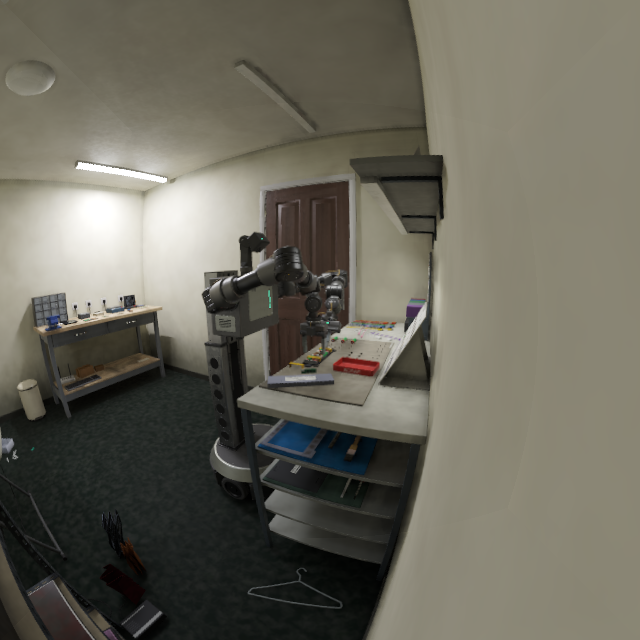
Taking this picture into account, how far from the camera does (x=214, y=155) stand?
2.287 m

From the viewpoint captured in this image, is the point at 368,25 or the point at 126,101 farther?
the point at 126,101

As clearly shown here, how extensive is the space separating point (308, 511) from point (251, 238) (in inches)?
48.86

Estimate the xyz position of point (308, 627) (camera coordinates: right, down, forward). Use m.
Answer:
(-0.045, 1.190, 0.594)

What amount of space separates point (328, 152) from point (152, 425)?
9.160 ft

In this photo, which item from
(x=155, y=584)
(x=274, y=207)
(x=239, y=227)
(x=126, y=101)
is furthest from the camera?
(x=239, y=227)

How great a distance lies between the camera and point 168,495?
49.95 inches

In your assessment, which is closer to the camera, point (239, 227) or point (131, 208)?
point (239, 227)

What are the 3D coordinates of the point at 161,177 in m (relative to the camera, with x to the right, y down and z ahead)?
(-1.843, -1.657, 2.568)

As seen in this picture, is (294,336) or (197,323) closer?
(294,336)

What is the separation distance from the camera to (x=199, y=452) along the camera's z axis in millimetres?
1740

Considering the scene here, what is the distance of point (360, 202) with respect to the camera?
2.044 meters

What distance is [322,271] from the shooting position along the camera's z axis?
2.276 metres

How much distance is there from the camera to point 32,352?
178.7cm

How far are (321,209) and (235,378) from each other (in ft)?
4.952

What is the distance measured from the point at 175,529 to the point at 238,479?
0.480 metres

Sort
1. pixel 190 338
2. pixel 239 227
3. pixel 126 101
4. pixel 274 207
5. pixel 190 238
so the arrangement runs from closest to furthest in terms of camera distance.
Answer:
pixel 126 101, pixel 274 207, pixel 239 227, pixel 190 238, pixel 190 338

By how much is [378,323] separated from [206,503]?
1689 mm

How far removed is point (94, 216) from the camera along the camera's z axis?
237.8 centimetres

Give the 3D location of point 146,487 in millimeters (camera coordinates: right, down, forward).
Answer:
(-1095, 1058, 1288)

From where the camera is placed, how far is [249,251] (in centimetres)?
128.4

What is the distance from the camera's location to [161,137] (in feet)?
5.555

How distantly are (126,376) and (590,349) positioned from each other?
3393 millimetres
